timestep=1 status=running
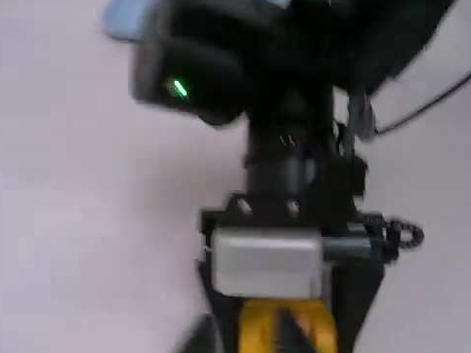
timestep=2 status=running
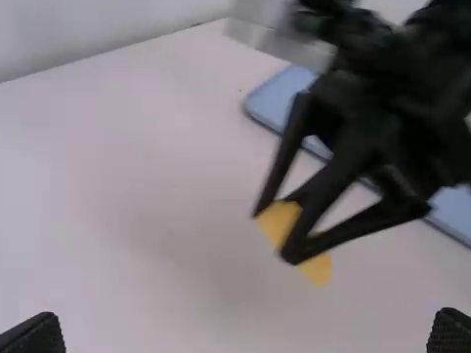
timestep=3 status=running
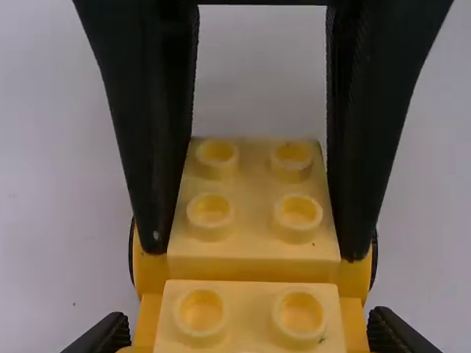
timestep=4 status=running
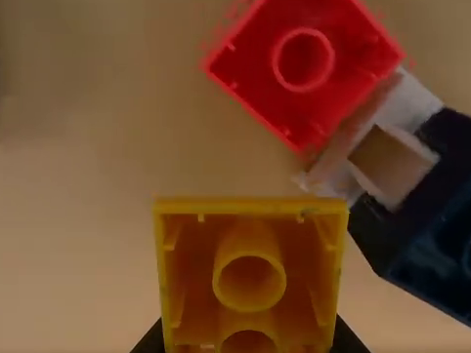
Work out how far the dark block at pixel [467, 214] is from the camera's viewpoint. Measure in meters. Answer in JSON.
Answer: {"estimate_m": 0.074}
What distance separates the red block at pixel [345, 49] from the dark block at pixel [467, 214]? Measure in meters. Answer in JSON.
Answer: {"estimate_m": 0.044}
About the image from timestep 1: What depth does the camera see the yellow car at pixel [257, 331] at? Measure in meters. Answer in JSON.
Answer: {"estimate_m": 0.214}
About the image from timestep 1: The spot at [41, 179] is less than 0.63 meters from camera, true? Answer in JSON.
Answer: {"estimate": true}
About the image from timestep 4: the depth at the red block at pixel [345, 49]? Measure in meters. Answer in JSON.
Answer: {"estimate_m": 0.086}
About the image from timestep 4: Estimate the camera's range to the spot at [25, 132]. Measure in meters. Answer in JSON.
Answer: {"estimate_m": 0.107}
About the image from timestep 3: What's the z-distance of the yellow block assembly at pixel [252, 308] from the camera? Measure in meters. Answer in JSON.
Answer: {"estimate_m": 0.065}
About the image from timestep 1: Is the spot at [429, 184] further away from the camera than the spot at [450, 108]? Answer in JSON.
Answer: {"estimate": false}
